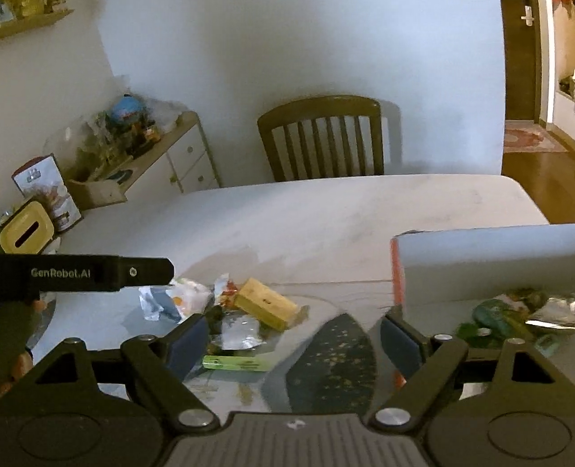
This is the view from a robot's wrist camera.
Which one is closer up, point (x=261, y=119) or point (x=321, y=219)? point (x=321, y=219)
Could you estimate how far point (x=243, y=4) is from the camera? 1.052m
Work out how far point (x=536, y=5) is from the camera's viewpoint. 1.712m
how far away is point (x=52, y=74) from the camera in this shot 0.929m
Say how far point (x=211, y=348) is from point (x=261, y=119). 0.977m
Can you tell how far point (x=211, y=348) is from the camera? 0.406m
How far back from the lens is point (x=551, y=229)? 0.300m
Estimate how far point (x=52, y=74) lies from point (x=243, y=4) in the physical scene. 0.772m
